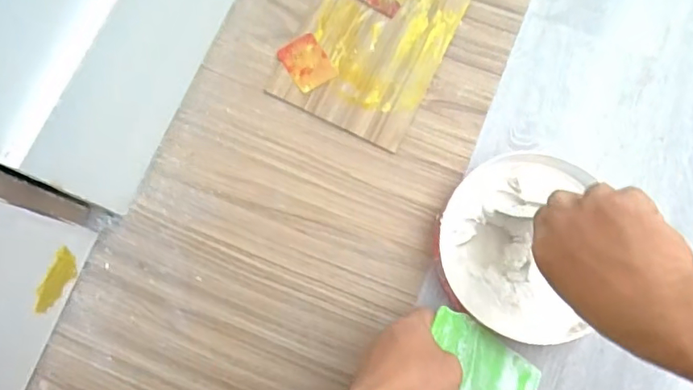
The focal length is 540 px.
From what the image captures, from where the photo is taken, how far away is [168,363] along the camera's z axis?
501 millimetres

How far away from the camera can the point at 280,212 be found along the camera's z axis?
53.4 centimetres

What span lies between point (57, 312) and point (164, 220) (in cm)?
12.4

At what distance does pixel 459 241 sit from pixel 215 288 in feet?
0.785

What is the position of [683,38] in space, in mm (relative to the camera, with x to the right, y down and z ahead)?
(367, -171, 583)

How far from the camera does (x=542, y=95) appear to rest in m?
0.567

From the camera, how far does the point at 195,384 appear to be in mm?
498

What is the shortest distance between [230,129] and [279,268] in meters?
0.151

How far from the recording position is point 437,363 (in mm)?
373

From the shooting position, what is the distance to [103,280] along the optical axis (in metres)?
0.513

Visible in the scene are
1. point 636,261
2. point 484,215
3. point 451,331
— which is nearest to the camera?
point 636,261

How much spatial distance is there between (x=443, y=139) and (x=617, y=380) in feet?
0.925

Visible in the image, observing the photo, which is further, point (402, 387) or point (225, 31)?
point (225, 31)

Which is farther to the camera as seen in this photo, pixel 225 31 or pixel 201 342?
pixel 225 31

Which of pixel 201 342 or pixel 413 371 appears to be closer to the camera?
pixel 413 371

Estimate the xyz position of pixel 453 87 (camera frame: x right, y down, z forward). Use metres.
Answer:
(0.113, -0.114, 0.565)

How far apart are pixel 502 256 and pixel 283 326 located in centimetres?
22.1

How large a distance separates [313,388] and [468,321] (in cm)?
15.9

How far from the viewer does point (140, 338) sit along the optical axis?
1.655 ft

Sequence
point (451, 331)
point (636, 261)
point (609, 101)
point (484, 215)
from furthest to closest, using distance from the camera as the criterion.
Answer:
point (609, 101) > point (484, 215) > point (451, 331) > point (636, 261)

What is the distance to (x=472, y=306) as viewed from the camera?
19.30 inches

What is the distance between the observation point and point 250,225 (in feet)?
1.746

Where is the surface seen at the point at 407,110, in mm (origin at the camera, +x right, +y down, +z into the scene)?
(63, -87, 556)
